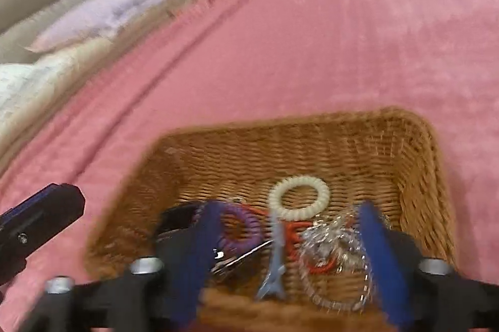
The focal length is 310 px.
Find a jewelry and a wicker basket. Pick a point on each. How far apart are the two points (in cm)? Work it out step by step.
Jewelry: at (322, 191), depth: about 26.5 cm
Wicker basket: at (381, 157), depth: about 27.2 cm
Difference in the image plane: about 6.1 cm
Depth difference = 27.2 - 26.5 = 0.7 cm
Straight-line distance = sqrt(difference in the image plane^2 + depth difference^2) = sqrt(6.1^2 + 0.7^2) = 6.1 cm
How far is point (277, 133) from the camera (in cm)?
29.6
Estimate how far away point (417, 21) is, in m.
0.56
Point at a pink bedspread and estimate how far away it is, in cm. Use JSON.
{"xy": [286, 53], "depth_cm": 57.7}
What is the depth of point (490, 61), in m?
0.39
